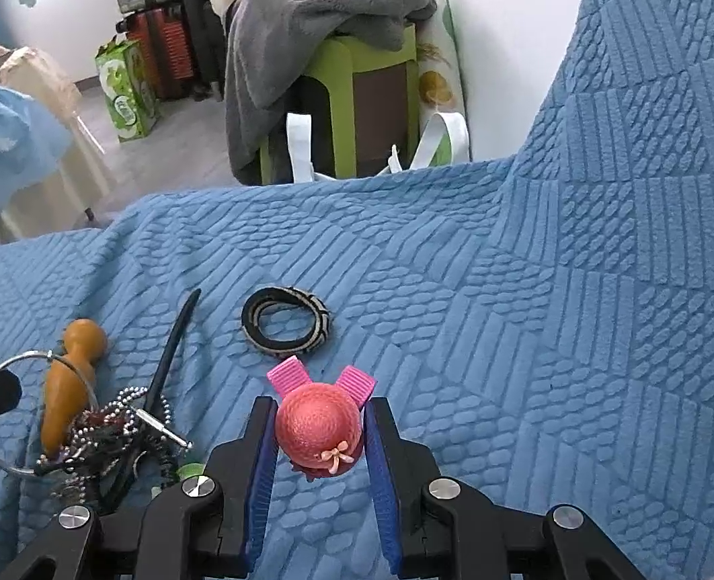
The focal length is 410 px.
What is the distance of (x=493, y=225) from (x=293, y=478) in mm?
232

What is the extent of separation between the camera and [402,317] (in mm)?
248

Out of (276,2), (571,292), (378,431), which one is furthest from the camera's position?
(276,2)

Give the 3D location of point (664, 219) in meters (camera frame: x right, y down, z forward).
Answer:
(0.179, -0.041, 0.187)

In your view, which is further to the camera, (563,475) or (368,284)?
(368,284)

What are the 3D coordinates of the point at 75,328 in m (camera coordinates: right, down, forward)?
(-0.164, 0.022, 0.200)

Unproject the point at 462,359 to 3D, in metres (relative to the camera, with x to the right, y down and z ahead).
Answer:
(0.061, 0.040, 0.230)

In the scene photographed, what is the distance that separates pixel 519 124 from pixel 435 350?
0.453m

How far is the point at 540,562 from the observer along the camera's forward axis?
0.063 metres

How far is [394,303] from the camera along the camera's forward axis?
255mm

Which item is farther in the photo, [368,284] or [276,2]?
[276,2]

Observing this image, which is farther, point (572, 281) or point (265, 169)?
point (265, 169)

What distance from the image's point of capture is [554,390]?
0.218m

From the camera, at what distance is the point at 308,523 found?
0.167m

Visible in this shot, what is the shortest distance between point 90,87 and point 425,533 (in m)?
2.585

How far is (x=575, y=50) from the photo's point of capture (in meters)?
0.231

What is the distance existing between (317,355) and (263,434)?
0.128 meters

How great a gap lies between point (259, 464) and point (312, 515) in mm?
102

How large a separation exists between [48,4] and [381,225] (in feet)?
7.942

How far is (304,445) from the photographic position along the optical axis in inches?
4.41

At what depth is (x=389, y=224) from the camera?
29.7cm

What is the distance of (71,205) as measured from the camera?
29.59 inches

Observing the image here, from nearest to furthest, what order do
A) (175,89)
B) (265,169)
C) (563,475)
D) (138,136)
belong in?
1. (563,475)
2. (265,169)
3. (138,136)
4. (175,89)
